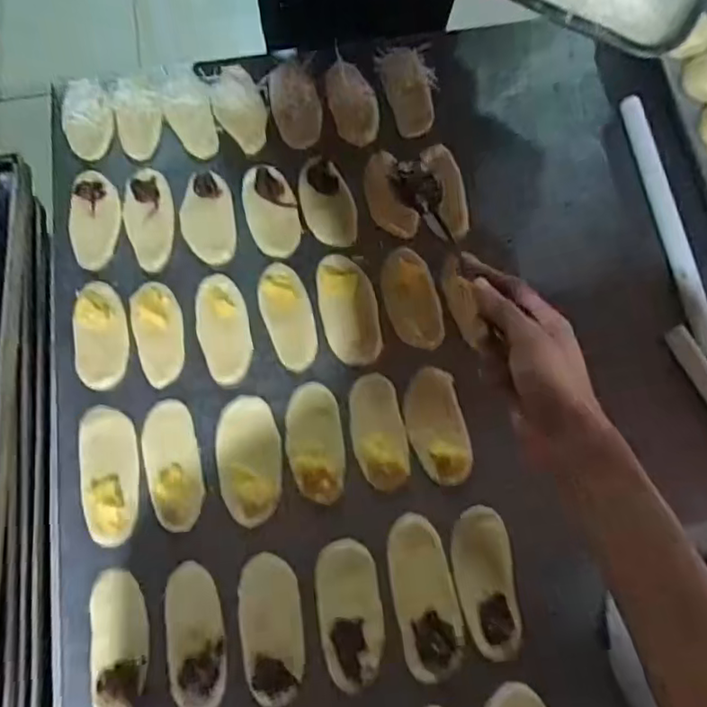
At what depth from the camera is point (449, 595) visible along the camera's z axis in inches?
20.77

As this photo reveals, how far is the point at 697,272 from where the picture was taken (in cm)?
59.0

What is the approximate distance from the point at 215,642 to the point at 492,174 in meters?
0.537

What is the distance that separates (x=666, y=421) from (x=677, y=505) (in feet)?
0.254

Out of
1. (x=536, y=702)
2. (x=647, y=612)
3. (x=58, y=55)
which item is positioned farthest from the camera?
(x=58, y=55)

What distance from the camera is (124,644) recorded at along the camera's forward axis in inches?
20.02

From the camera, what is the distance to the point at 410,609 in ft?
1.715

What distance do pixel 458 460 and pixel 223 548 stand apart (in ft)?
0.748

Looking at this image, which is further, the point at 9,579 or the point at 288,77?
the point at 288,77

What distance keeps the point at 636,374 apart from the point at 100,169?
0.593m

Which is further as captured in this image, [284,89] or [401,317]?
[284,89]

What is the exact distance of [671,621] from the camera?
0.327m

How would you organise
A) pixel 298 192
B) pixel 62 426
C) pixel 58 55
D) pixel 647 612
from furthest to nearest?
pixel 58 55, pixel 298 192, pixel 62 426, pixel 647 612

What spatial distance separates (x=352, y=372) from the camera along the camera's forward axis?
58.7 centimetres

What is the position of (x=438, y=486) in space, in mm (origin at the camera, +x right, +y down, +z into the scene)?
(79, 124, 551)

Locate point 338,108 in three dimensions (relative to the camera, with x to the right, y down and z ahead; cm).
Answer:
(-1.6, -27.2, 65.7)

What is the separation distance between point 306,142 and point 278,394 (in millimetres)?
281

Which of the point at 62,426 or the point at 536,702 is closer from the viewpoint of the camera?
the point at 536,702

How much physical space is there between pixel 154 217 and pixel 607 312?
18.75 inches

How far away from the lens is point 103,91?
26.04 inches

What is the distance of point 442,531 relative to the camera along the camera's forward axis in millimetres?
545

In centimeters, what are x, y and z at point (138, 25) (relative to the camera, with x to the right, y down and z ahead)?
(-60.7, -92.8, 167.4)

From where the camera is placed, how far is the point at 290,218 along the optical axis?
626mm
